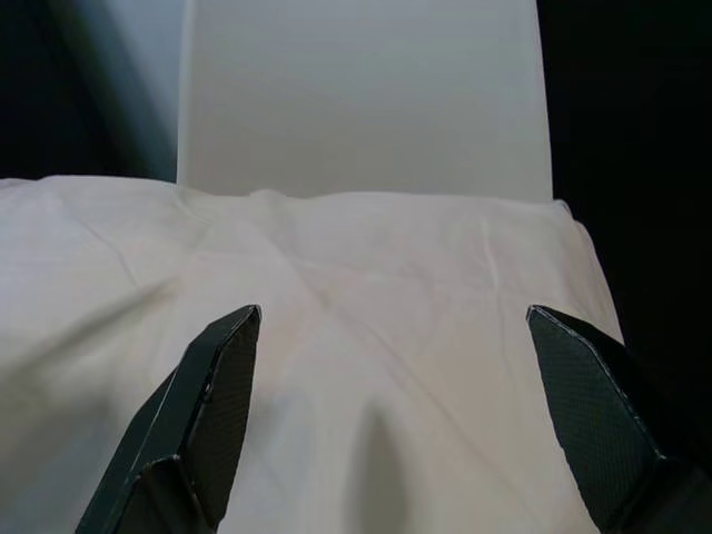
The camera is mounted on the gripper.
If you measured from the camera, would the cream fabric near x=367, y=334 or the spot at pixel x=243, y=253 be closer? The cream fabric near x=367, y=334
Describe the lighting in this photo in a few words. Dim, with soft shadows
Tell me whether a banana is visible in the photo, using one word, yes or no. No
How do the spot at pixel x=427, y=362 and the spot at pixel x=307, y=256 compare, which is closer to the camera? The spot at pixel x=427, y=362
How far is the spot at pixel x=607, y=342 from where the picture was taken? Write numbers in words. Nine centimetres
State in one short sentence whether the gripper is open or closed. The gripper is open.
